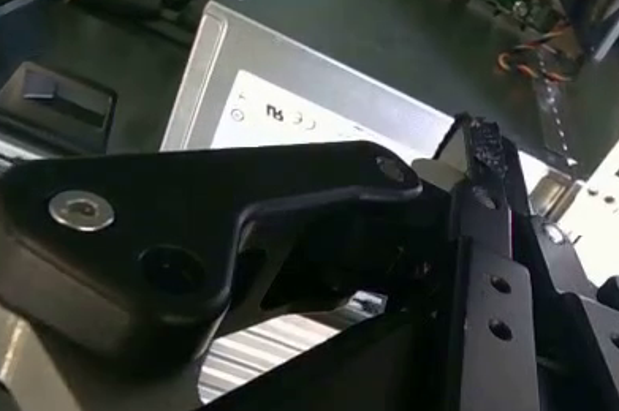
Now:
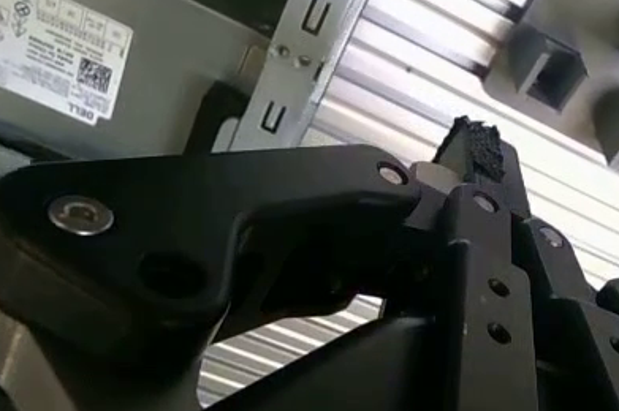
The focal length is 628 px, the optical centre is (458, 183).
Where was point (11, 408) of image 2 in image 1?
on the gripper
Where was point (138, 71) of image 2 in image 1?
hidden
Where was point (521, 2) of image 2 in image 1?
out of view
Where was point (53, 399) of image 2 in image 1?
on the gripper
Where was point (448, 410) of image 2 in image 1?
on the gripper
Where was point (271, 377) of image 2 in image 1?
on the gripper
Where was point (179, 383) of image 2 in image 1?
on the gripper
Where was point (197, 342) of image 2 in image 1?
on the gripper
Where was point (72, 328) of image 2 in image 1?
on the gripper
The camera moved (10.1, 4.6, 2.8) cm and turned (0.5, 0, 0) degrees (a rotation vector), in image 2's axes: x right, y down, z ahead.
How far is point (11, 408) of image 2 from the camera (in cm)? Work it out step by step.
Match in image 1: it moves with the camera, so can't triangulate
Depth by eye ≈ 7.4 cm
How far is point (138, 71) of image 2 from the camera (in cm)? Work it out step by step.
Match in image 1: hidden, so can't triangulate
Depth by eye ≈ 21.0 cm
